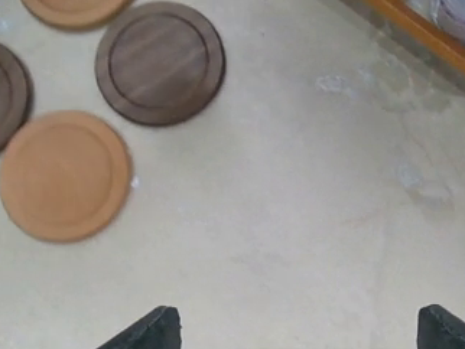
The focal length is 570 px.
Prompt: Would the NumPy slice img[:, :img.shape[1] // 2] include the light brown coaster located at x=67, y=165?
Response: yes

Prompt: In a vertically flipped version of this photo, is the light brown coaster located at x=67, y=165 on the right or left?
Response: left

